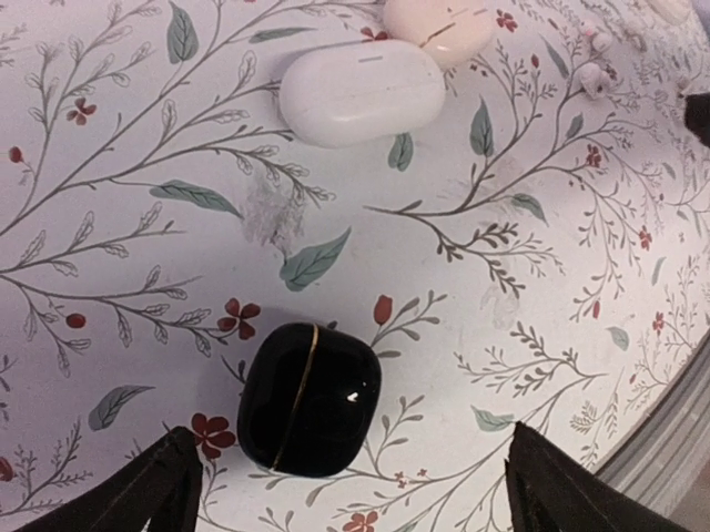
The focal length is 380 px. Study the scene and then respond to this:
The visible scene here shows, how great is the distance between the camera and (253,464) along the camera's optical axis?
12.6 cm

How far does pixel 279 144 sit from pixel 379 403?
0.354 feet

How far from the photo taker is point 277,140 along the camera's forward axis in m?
0.14

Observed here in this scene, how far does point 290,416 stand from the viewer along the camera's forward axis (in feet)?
0.36

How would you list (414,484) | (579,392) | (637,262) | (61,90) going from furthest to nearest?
(637,262) → (579,392) → (414,484) → (61,90)

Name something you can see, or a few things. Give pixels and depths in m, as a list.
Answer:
- charging case [308,399]: 0.110 m

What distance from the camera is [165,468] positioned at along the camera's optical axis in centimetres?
7.4

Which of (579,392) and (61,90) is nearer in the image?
(61,90)

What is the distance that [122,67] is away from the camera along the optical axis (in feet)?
0.39

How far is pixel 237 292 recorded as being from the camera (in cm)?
12.9

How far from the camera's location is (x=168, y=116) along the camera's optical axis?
0.407 feet

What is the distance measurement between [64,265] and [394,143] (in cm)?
13.8

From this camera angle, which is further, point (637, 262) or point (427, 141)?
point (637, 262)

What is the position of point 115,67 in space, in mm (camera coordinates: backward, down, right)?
(-118, -78, -95)

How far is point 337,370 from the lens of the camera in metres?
0.12

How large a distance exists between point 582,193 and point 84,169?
0.24 metres

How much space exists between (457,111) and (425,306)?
0.09 metres

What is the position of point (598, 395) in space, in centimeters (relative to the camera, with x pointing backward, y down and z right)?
(-18.3, 8.0, 14.7)
